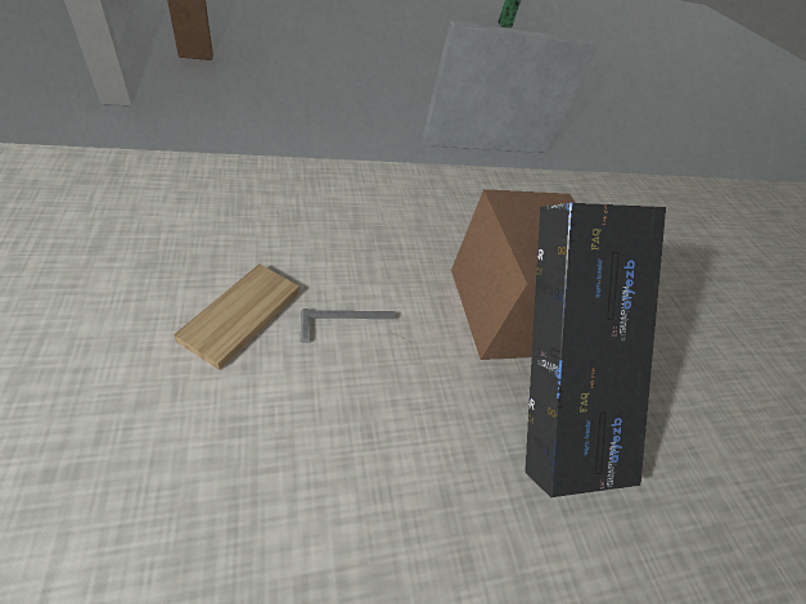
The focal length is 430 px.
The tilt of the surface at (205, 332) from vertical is 90°.
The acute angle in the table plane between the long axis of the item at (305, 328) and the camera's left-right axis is 8°.
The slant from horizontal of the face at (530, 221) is 0°.
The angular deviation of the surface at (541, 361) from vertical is 0°.
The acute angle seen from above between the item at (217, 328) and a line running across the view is 61°.
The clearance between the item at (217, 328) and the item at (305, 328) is 1.1 cm.
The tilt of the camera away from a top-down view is 41°.
